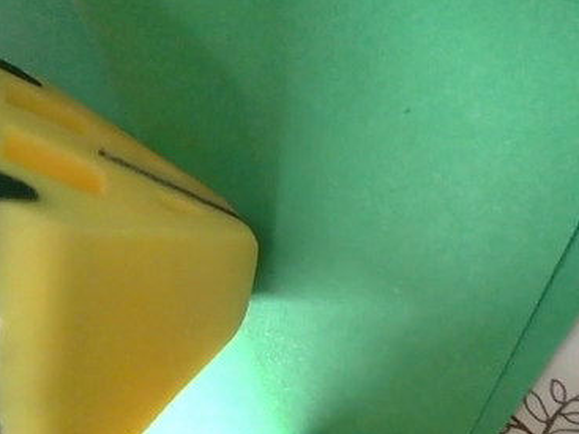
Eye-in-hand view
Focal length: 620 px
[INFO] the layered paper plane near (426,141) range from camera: 66 mm
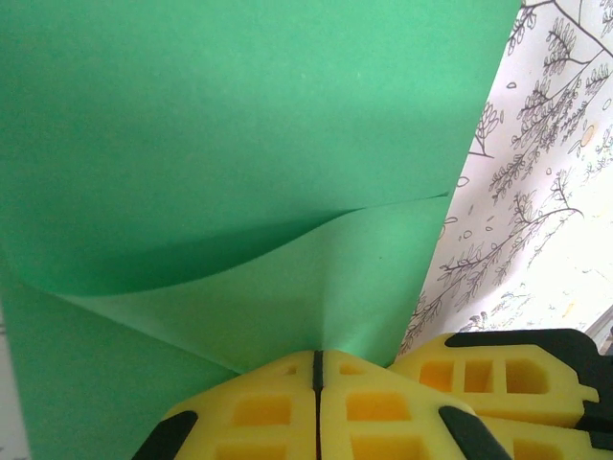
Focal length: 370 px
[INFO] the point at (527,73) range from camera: 99 mm
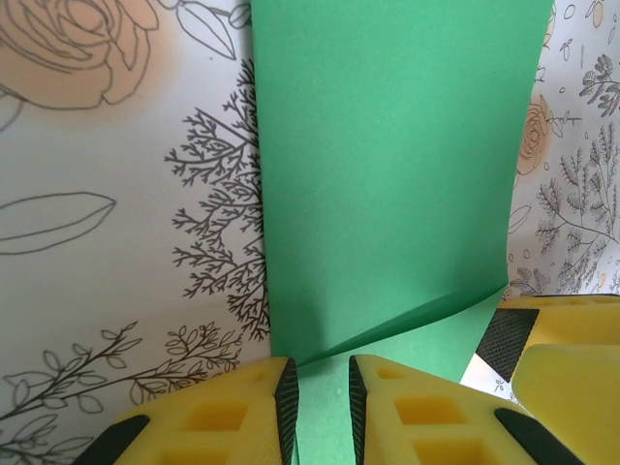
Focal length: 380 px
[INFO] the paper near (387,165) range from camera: 97 mm
